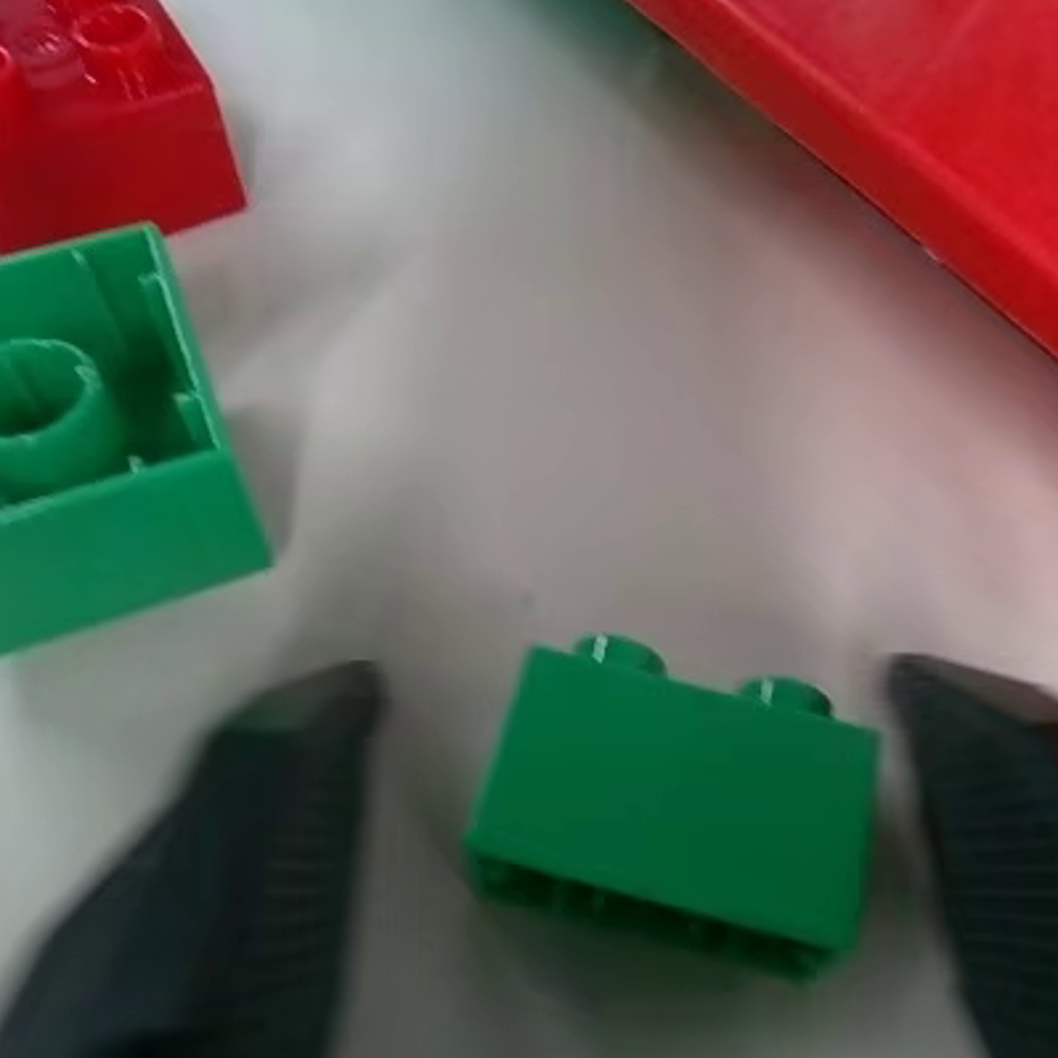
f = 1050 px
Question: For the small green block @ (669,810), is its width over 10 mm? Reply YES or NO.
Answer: YES.

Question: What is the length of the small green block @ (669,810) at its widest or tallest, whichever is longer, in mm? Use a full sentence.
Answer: At full length, the small green block @ (669,810) measures close to 32 mm.

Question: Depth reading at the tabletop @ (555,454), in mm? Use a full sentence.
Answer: Along the camera's viewing axis, the tabletop @ (555,454) is 122 mm out.

